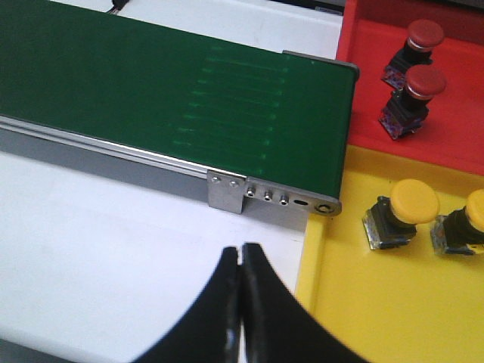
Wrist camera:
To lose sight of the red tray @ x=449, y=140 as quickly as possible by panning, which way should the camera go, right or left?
left

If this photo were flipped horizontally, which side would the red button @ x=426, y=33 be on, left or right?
left

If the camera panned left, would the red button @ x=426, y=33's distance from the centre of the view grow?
yes

